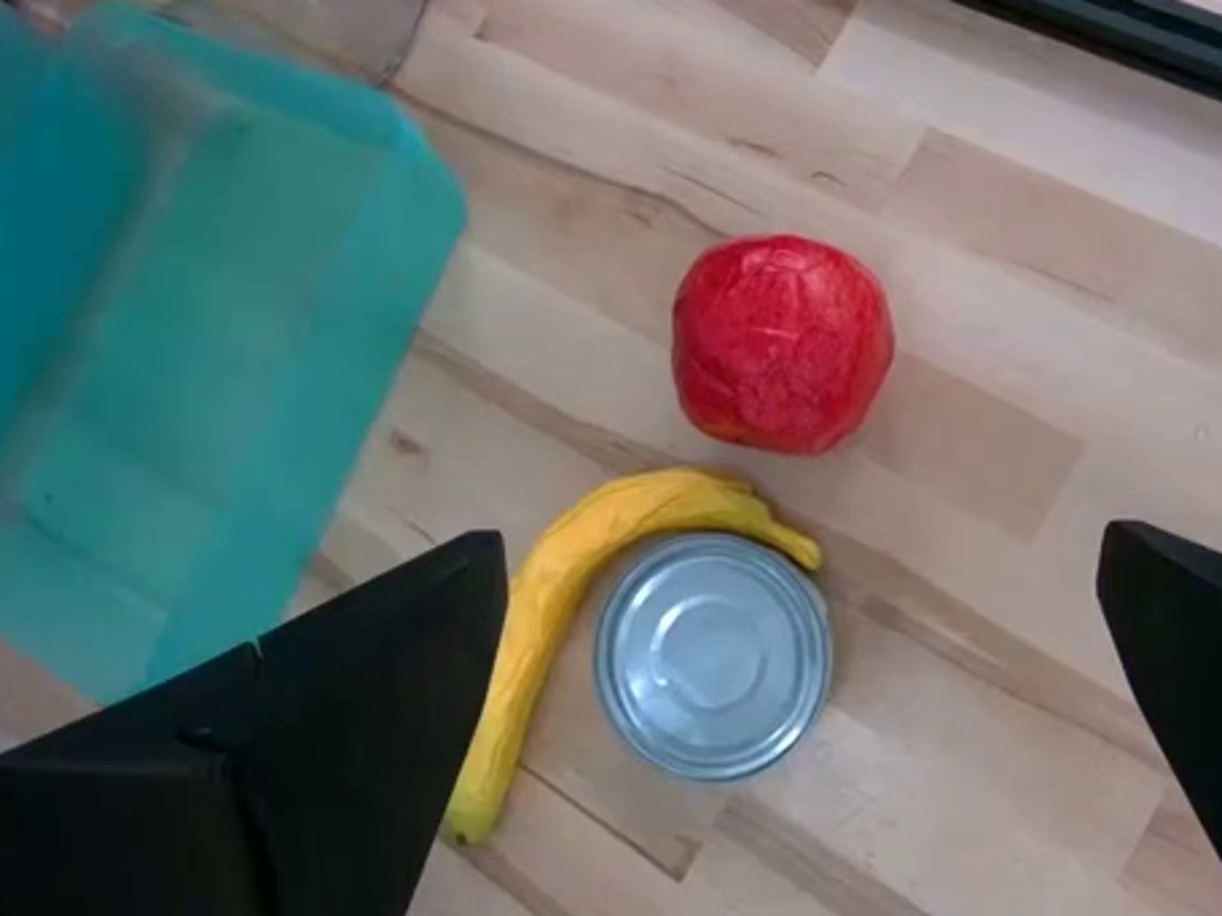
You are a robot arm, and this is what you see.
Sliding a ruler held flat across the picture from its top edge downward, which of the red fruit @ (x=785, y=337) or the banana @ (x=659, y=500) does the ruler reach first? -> The red fruit.
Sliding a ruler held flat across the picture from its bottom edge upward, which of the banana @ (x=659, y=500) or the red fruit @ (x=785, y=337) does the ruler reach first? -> The banana.
